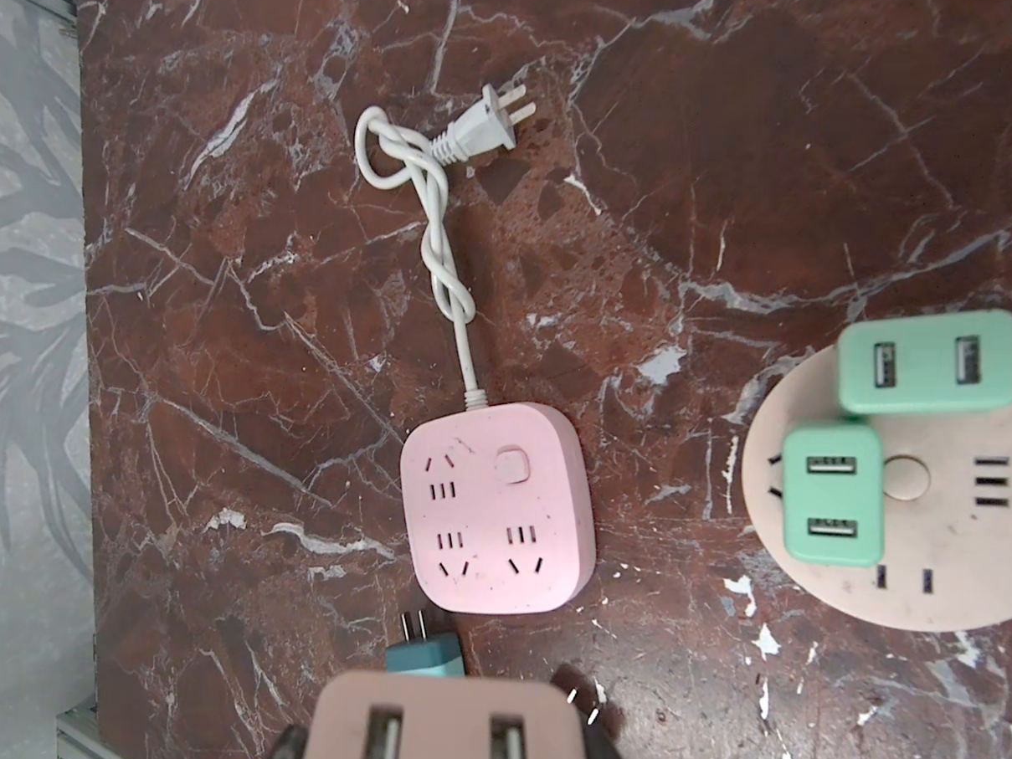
Exceeds 7 centimetres in width: the pink rounded-square power strip at (490, 466)? Write 1 for yes and 0 for no.
1
Find the depth of the round beige socket at (999, 483). Tell me briefly.
It's 18.6 centimetres away.
How far is the white plug at (485, 127) from me, looking through this camera? Tell me briefly.
The white plug at (485, 127) sits about 28.9 centimetres away.
